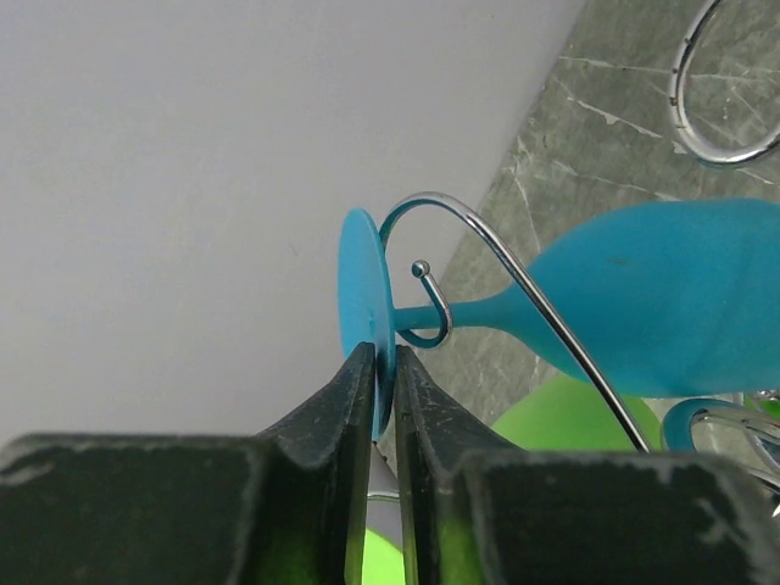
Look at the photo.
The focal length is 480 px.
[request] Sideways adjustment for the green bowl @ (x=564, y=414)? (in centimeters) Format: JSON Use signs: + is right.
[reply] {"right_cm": 8.5}
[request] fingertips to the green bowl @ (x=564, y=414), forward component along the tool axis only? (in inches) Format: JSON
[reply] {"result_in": 1.0}
